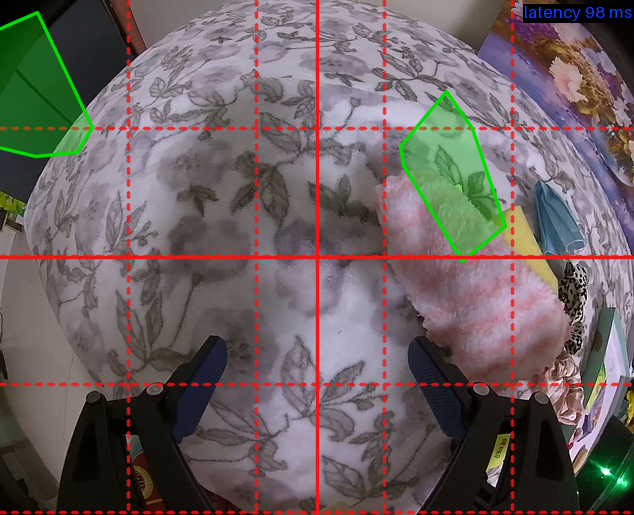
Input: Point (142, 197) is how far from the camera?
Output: 0.166m.
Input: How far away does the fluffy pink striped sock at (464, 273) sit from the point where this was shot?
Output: 0.104m.
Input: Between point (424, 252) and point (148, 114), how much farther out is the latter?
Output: 0.061m.
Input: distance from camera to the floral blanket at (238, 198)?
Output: 0.165m.
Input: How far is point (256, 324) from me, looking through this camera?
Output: 0.153m.
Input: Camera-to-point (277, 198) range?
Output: 0.165m.
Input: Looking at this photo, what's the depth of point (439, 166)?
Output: 0.172m.
